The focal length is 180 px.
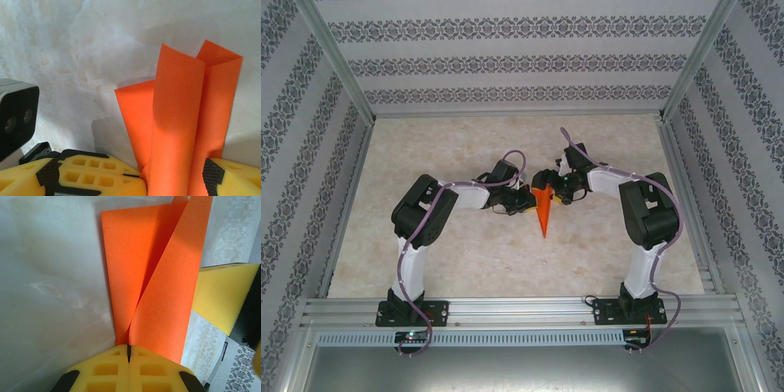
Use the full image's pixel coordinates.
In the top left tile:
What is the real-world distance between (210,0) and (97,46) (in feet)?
0.266

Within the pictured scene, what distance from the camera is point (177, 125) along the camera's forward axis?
0.273ft

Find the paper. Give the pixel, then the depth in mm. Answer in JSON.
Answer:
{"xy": [183, 125], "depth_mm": 82}

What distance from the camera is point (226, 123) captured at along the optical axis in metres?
0.083

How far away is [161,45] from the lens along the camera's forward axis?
0.096 m

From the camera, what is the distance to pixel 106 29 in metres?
0.120

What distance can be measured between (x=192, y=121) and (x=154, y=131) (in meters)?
0.022

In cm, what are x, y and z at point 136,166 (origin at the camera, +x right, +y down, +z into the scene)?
(0.5, 5.4, 13.6)

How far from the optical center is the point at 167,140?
0.088m

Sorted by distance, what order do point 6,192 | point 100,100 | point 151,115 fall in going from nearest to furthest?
1. point 6,192
2. point 151,115
3. point 100,100

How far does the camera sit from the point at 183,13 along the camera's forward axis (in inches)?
3.30

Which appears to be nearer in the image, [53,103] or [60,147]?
[53,103]

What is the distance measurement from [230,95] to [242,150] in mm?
28

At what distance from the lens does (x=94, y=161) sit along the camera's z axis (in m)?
0.140

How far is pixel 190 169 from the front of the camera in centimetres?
9.5

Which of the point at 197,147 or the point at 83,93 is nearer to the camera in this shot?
the point at 197,147

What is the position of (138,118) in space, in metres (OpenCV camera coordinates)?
(0.005, 0.014, 0.119)
